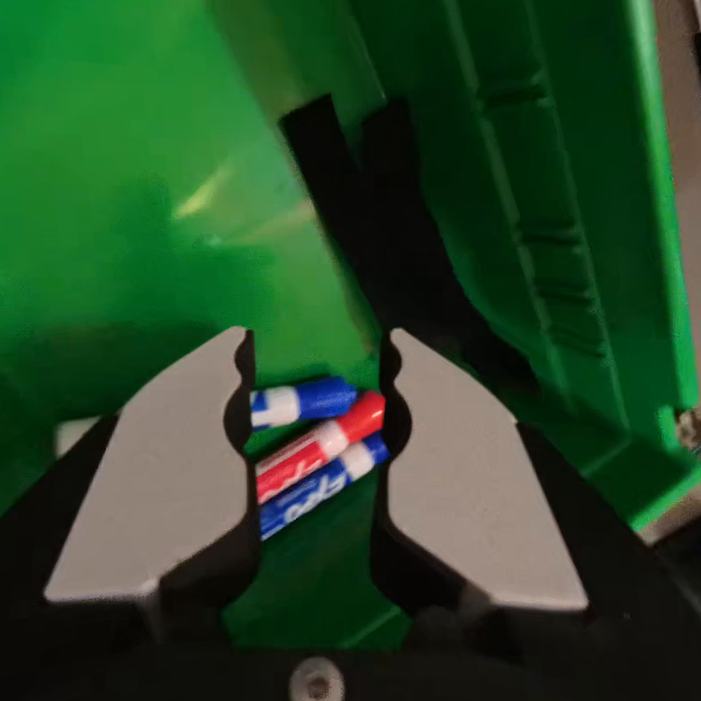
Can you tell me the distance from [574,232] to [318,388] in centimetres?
11.3

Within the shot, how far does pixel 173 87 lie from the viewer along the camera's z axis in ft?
0.541

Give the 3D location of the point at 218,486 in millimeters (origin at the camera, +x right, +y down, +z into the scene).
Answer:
(-22, 23, 77)

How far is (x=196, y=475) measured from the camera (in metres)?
0.079

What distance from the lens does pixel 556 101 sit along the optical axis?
0.447 ft

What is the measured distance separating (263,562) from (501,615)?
7.01 inches

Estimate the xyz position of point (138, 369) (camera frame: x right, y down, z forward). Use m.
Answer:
(-0.087, 0.009, 0.188)

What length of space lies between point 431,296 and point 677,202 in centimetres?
16.2

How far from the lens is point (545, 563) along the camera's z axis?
70 millimetres

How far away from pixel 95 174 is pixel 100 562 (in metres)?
0.146

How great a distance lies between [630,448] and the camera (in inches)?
7.56

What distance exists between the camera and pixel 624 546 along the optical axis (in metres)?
0.073

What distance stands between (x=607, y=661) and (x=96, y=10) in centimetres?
20.7

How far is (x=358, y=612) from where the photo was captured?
18.3 centimetres

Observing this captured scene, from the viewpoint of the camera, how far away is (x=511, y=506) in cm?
7.8

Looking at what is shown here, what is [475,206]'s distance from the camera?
18.8 centimetres

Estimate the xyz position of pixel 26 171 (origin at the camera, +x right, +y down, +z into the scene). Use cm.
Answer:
(-11.0, -6.0, 15.5)
